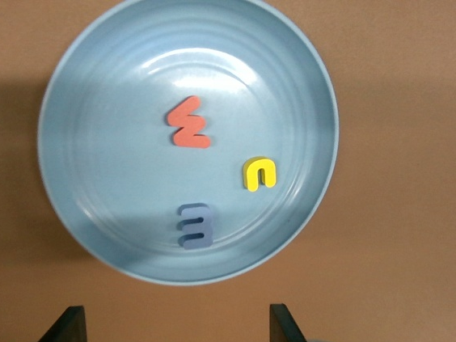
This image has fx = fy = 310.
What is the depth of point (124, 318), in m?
0.272
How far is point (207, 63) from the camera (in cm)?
20.4
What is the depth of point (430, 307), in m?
0.343
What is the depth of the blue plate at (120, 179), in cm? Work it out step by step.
Physical span ≈ 19.4 cm
Edges: (39, 142), (337, 142)
Span in pixels = 337 - 39 = 298 px
Distance from the camera = focal length × physical span / span in pixels = 310 × 19.4 / 298 = 20.2 cm
